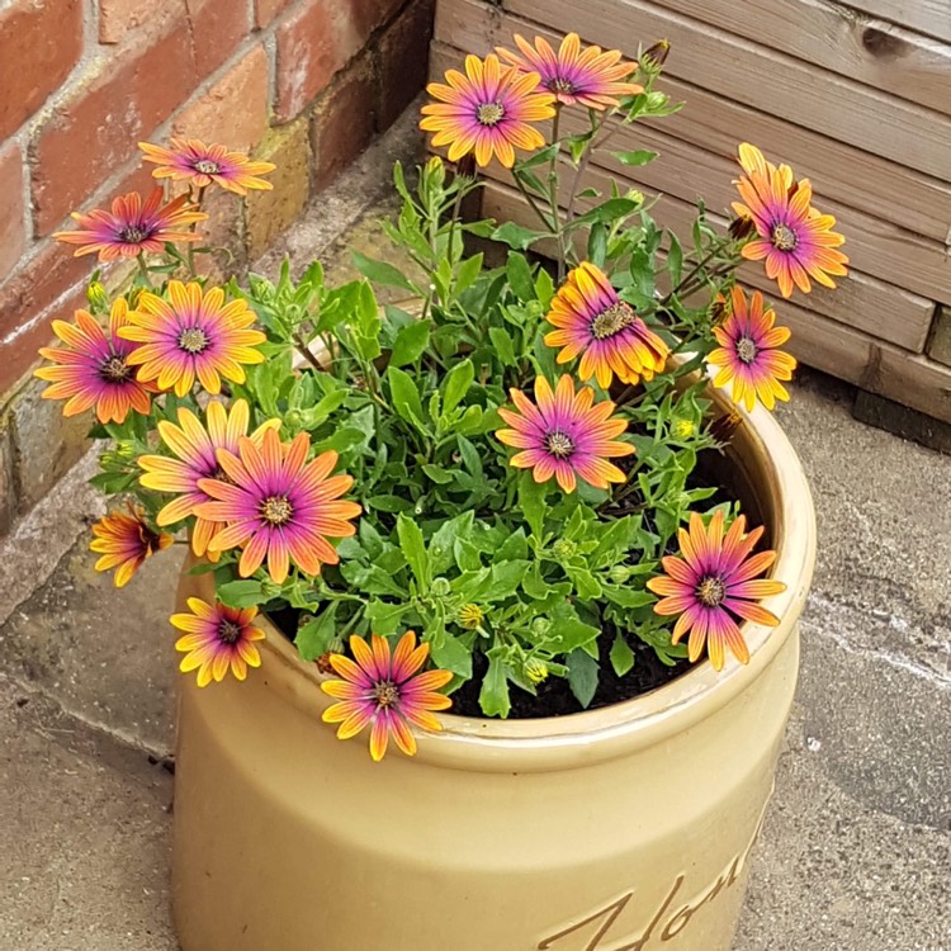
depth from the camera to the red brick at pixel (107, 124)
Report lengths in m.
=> 1.303 meters
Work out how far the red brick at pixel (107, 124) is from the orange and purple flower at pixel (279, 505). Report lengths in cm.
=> 46.9 centimeters
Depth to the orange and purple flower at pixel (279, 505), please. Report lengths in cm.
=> 89.7 centimeters
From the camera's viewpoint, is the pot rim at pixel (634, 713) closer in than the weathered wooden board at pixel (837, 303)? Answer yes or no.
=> Yes
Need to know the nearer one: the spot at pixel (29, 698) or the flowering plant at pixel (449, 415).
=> The flowering plant at pixel (449, 415)
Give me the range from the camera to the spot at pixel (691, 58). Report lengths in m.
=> 1.425 meters
